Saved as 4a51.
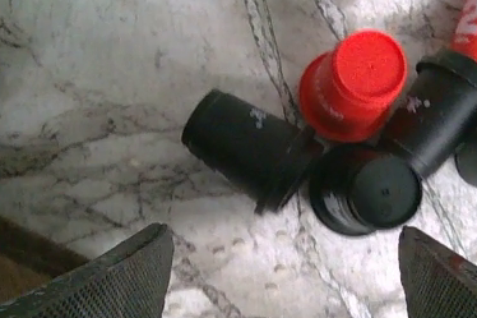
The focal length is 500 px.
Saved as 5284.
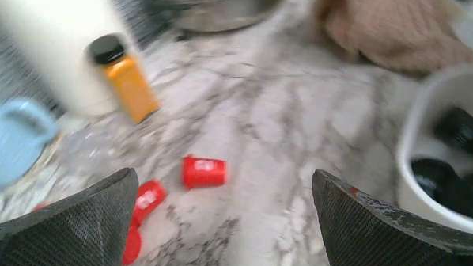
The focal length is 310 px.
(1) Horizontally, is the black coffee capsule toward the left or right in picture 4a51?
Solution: right
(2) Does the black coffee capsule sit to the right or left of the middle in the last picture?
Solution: right
